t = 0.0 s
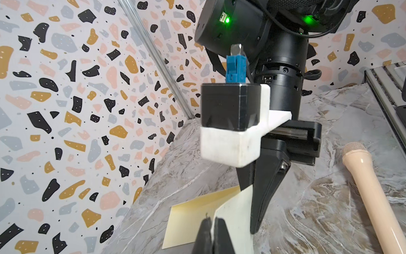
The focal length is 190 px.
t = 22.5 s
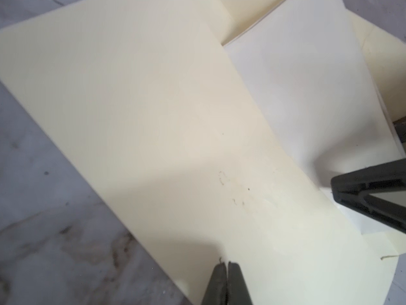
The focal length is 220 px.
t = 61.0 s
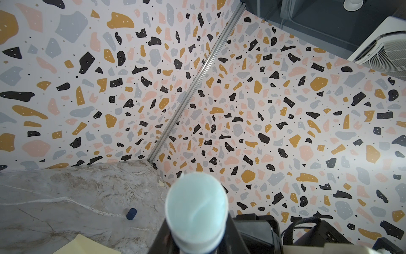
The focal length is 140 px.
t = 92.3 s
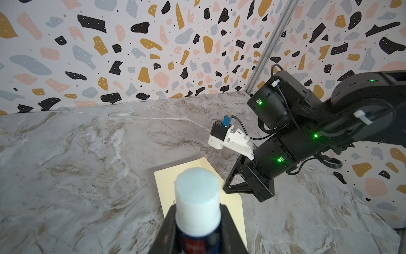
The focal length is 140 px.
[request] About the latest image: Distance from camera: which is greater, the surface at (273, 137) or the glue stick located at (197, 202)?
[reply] surface at (273, 137)
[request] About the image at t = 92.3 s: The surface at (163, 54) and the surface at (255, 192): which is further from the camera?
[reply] surface at (163, 54)
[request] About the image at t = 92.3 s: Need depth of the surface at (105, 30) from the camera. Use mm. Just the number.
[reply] 356
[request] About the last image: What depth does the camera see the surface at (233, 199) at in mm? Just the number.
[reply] 317
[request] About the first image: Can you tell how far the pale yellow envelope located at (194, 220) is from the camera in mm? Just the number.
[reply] 472
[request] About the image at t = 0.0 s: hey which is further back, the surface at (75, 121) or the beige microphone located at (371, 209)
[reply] surface at (75, 121)
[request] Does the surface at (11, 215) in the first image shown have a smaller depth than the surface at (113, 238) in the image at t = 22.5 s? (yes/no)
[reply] no
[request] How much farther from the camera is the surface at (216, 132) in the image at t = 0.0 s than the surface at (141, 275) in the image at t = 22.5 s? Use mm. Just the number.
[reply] 23
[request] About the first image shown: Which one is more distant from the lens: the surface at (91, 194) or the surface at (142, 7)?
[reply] surface at (142, 7)
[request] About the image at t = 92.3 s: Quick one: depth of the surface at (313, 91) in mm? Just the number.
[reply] 577
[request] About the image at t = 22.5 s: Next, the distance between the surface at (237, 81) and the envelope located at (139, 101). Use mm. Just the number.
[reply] 54
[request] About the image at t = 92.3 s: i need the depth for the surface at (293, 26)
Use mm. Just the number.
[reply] 583
